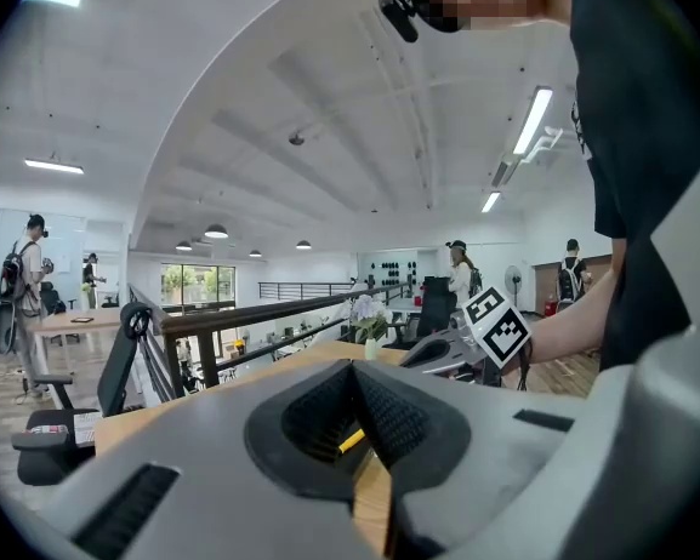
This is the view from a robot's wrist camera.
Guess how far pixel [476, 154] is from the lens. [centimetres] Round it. 270
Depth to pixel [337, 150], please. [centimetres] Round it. 315
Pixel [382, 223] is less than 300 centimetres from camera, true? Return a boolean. false
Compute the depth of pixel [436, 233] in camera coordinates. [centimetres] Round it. 509
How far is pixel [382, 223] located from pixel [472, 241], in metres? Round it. 2.79
